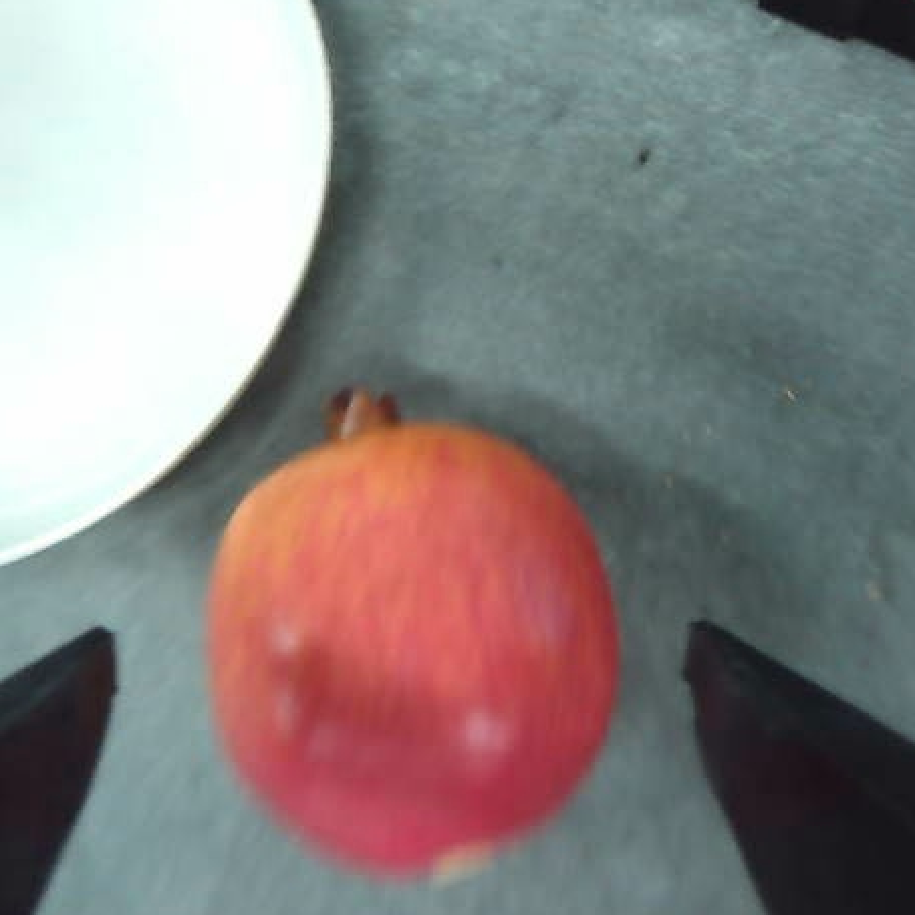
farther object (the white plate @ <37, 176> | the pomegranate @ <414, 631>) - The white plate
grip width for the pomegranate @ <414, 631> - 74 mm
